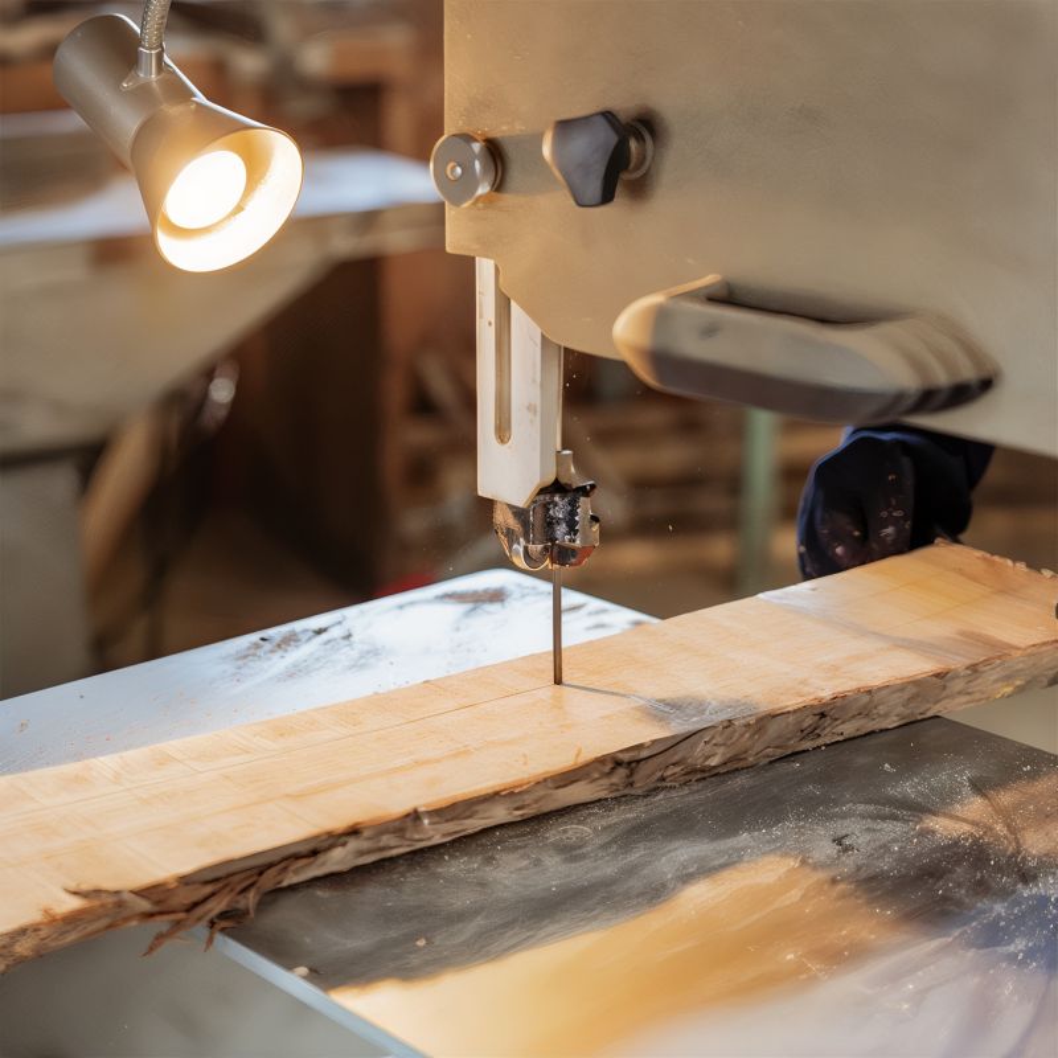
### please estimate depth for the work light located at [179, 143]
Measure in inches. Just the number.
43.2

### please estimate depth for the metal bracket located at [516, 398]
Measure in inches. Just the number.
45.6

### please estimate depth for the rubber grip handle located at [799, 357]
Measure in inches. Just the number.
37.0

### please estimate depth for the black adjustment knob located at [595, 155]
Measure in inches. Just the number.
40.1

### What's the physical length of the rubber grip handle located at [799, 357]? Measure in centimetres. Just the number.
14.9

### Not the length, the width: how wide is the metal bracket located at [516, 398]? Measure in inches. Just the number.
1.5

